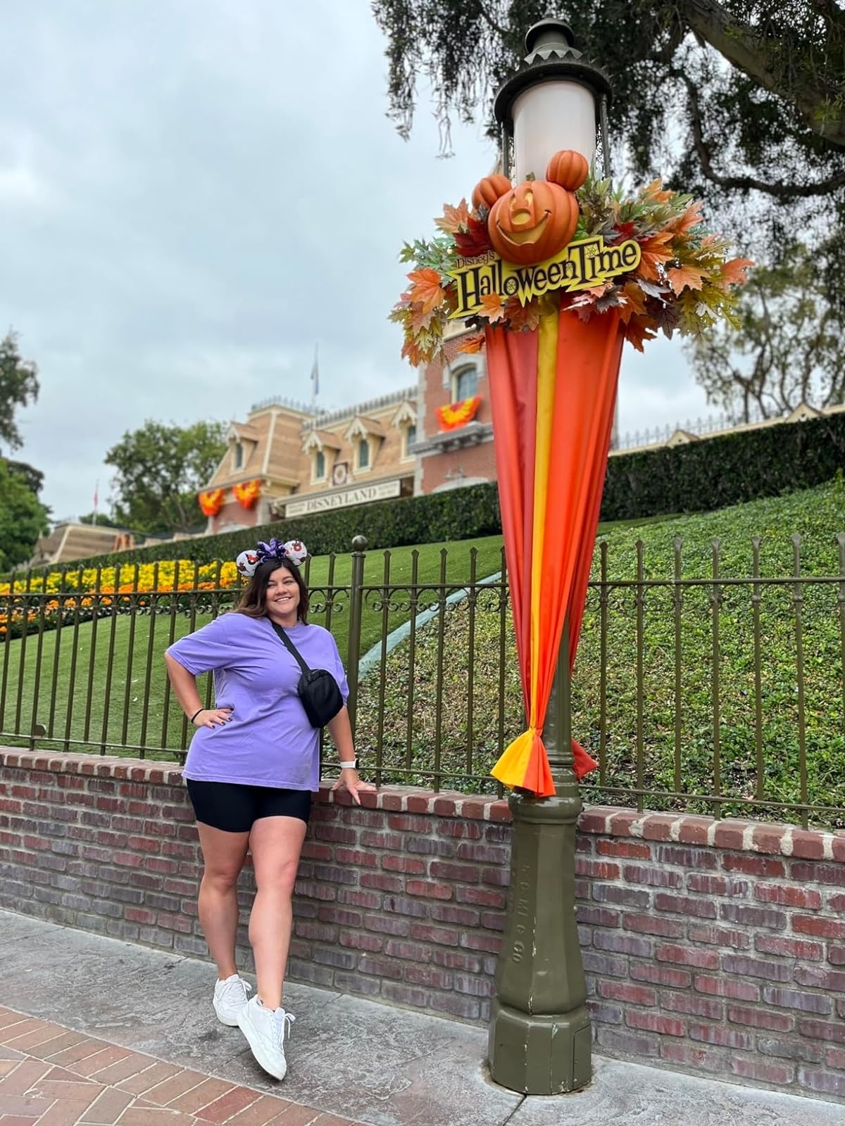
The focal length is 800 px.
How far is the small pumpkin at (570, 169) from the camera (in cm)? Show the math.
Opposite edges: (550, 160), (587, 178)
True size ≈ 15.3 cm
Size in pixels = √((587 - 550)² + (178 - 160)²) = 41 px
Depth = focal length · true size / size in pixels = 800 · 15.3 / 41 = 298.5 cm
